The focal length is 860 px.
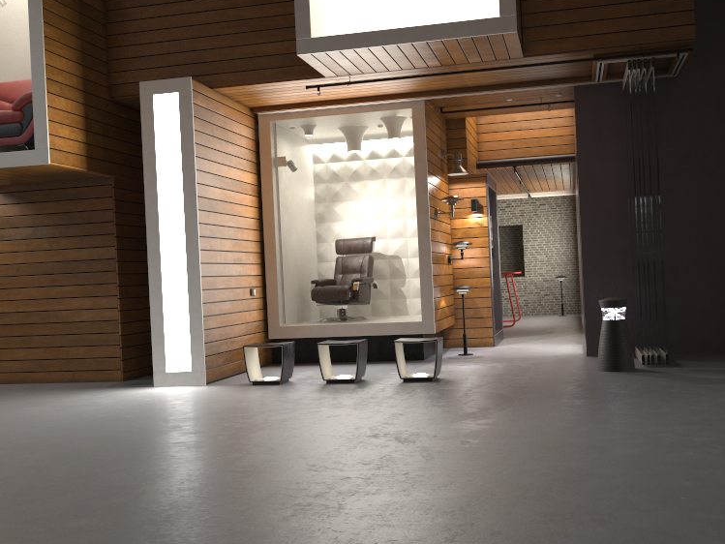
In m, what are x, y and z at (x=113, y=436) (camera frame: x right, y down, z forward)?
(-1.69, 1.12, 5.89)

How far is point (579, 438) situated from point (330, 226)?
23.9 ft

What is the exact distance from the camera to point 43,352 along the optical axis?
958cm

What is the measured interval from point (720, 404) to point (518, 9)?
4.06 meters

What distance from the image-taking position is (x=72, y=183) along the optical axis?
374 inches

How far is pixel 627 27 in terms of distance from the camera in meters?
8.06

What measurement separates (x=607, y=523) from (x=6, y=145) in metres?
7.26

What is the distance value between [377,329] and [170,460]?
518 centimetres

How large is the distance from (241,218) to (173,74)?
1715 millimetres

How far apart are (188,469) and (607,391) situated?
3578 millimetres

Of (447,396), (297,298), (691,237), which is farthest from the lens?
(297,298)

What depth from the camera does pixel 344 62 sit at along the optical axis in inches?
324

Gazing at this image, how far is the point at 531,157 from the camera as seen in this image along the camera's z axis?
12.3 m

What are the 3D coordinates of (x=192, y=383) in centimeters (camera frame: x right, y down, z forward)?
(-170, 112, 862)

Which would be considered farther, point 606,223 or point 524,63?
point 606,223

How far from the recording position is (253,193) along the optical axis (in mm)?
10119

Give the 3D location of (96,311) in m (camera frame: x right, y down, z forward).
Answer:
(-2.90, 0.43, 9.42)

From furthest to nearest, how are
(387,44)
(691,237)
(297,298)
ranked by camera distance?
(297,298)
(691,237)
(387,44)

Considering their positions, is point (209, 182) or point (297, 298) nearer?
point (209, 182)

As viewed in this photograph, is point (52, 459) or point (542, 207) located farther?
point (542, 207)

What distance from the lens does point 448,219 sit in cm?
1133

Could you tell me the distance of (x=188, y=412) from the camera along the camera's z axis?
22.3 feet

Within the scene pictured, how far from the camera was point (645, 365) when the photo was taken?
8.40 metres
